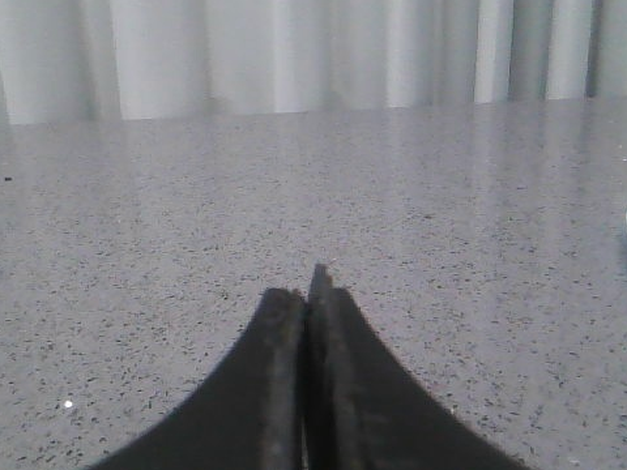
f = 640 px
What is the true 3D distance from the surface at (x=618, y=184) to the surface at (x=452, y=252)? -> Roughly 176 millimeters
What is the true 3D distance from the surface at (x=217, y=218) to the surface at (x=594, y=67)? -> Roughly 553 millimeters
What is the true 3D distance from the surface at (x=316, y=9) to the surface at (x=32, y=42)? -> Roughly 314 millimeters
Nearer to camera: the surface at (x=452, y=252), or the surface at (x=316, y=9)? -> The surface at (x=452, y=252)
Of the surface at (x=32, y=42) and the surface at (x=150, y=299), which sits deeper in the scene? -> The surface at (x=32, y=42)
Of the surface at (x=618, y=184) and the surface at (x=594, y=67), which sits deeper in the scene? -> The surface at (x=594, y=67)
